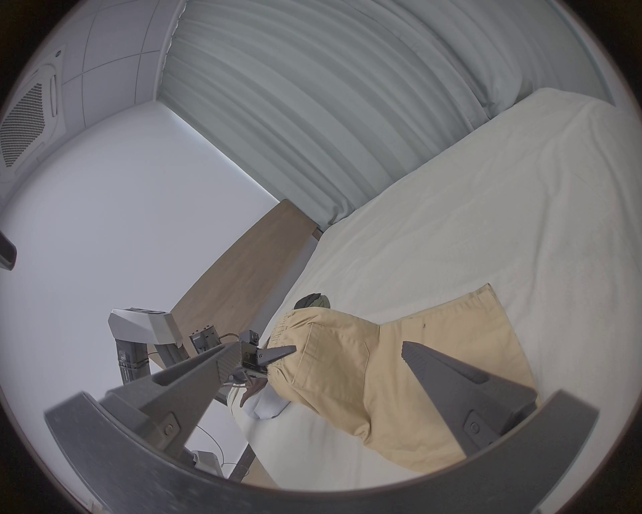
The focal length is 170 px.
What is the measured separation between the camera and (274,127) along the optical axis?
106.9cm

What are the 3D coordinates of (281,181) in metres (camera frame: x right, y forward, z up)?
(-0.327, 1.370, 0.635)

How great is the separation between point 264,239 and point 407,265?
40.45 inches

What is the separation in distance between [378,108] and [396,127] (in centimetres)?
16.0

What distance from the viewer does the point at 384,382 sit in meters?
0.26

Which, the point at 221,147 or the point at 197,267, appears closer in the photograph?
the point at 197,267

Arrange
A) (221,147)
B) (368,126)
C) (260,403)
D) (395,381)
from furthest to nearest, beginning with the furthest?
(221,147), (368,126), (260,403), (395,381)

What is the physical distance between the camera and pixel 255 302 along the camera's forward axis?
3.343 feet

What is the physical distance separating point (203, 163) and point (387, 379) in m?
1.80

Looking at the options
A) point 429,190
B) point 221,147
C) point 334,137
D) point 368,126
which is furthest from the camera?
point 221,147

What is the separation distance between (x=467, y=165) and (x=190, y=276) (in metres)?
1.49

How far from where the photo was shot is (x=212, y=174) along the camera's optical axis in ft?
4.05

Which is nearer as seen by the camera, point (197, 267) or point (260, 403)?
point (260, 403)

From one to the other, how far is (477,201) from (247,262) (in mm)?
1181

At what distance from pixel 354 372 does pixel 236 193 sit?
4.818 ft

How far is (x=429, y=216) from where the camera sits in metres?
0.52

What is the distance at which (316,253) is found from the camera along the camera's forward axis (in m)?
1.25

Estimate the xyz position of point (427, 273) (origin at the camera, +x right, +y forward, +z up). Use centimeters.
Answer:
(25.6, 37.6, -3.7)

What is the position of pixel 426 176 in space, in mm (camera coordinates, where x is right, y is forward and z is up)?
(529, 734, 402)

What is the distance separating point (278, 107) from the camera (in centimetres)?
97.7

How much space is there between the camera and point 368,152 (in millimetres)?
1017

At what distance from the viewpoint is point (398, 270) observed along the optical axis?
0.47 metres

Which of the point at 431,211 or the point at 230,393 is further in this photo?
the point at 230,393
